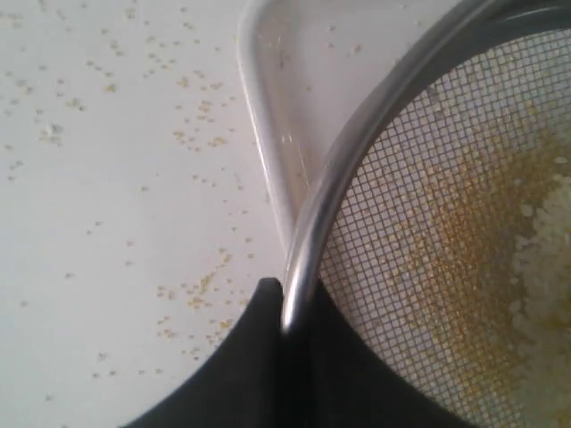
Less than 8 cm from the camera: is that where the spot at [247, 79] is? (Y/N)
N
Less than 30 cm from the camera: is that where the spot at [49, 34] is? (Y/N)
Y
Less than 9 cm from the camera: is that where the spot at [365, 203] is? (Y/N)
N
Less than 30 cm from the camera: is that where the spot at [511, 257] is? (Y/N)
Y
Less than 30 cm from the camera: is that where the spot at [127, 126] is? (Y/N)
Y
Less than 13 cm from the camera: is that where the spot at [405, 407] is? (Y/N)
Y
Is the separation between the spot at [87, 270] and the camera under 10 cm? (Y/N)
N
